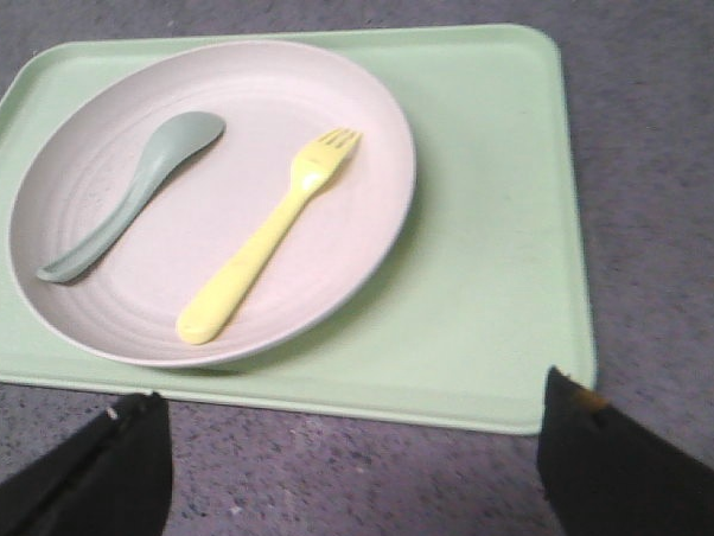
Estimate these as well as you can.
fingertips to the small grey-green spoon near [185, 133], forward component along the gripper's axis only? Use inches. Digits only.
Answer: 10.4
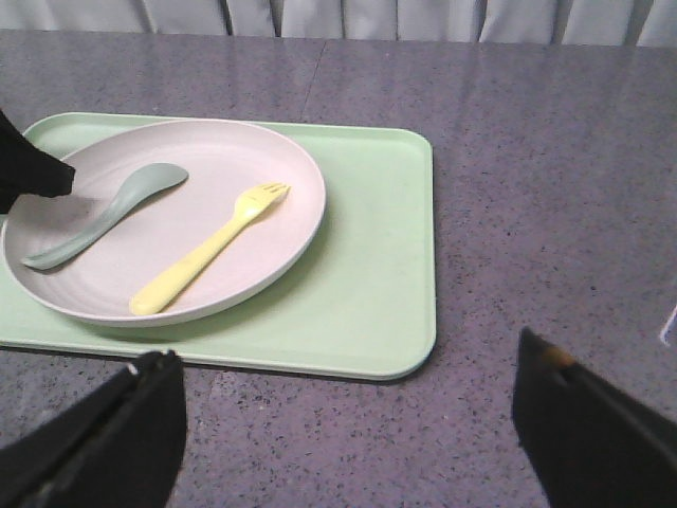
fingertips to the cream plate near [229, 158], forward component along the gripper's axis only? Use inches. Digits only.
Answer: 13.8
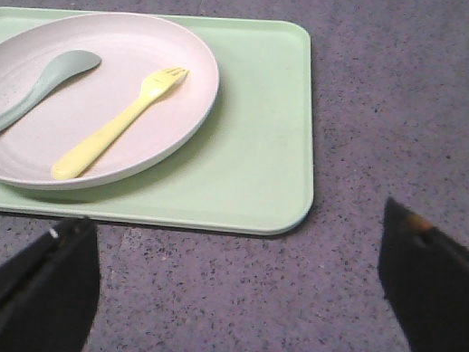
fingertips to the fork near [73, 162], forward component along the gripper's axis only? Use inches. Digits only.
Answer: 8.2
